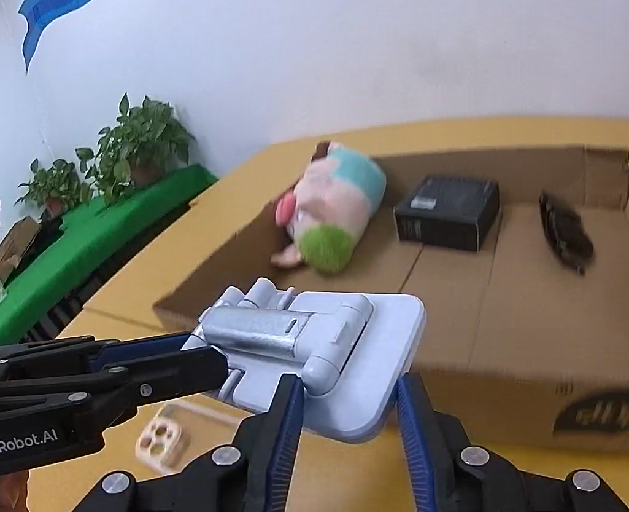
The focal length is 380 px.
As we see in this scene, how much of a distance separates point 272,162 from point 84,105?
126.8 centimetres

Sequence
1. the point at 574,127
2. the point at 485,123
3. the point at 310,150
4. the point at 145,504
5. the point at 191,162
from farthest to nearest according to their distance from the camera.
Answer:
the point at 191,162 > the point at 310,150 > the point at 485,123 > the point at 574,127 > the point at 145,504

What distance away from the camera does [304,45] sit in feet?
3.04

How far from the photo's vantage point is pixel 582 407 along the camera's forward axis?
0.15 metres

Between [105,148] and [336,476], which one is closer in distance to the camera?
[336,476]

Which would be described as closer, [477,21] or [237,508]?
[237,508]

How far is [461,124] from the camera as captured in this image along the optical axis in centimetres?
80.5

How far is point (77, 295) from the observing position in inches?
39.06

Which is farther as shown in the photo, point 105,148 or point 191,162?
point 191,162

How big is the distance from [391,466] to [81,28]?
1.89 meters

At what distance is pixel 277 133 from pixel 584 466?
114.2cm

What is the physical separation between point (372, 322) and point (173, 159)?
1.32 m

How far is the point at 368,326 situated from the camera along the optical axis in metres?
0.13

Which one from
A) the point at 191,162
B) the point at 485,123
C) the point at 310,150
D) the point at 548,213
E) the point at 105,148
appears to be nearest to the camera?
the point at 548,213

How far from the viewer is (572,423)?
0.16m

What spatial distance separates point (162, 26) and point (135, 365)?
53.32 inches

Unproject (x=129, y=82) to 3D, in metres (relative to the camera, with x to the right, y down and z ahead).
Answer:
(-0.764, -0.709, 1.289)

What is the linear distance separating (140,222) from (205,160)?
0.35 m

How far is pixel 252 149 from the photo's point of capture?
122.2 centimetres

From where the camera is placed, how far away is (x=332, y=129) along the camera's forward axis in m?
1.05

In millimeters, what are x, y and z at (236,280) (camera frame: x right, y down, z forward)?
(-86, 26, 411)

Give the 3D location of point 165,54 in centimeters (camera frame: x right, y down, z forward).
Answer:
(-54.0, -72.0, 113.5)

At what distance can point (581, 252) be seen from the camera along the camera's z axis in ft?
0.99
